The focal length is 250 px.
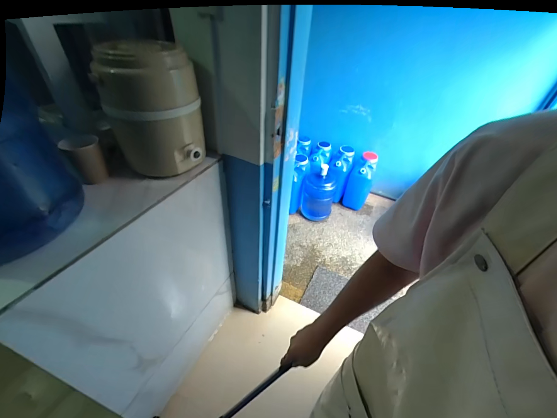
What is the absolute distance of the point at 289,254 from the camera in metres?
1.835

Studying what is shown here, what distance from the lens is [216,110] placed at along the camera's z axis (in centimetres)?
74.6

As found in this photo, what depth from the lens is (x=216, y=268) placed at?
1.018 metres

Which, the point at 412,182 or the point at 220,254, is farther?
the point at 412,182

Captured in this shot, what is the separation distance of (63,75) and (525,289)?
32.80 inches

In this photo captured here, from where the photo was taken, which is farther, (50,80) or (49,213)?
(50,80)

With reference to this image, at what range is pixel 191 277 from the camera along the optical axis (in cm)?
95.1

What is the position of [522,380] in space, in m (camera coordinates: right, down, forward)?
(0.138, 0.097, 0.142)

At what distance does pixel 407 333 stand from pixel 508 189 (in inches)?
6.97

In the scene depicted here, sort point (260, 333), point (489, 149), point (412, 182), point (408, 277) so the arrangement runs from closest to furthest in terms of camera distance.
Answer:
point (489, 149) → point (408, 277) → point (260, 333) → point (412, 182)

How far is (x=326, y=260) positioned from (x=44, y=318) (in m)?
1.610

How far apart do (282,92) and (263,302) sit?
100.1 centimetres

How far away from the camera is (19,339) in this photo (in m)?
0.420

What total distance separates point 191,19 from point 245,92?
18.5cm

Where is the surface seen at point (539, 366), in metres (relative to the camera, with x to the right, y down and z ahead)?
(0.143, 0.086, 0.137)

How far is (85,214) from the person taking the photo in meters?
0.544

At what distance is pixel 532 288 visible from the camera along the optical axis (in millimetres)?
154

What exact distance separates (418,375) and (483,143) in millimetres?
216

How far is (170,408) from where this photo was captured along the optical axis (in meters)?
0.985

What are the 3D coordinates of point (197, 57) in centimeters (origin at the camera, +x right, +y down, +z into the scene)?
(-20.5, -38.2, 63.0)

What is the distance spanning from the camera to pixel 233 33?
58.7 cm

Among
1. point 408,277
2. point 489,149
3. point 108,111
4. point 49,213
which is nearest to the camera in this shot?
point 489,149

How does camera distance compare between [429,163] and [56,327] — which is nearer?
[56,327]
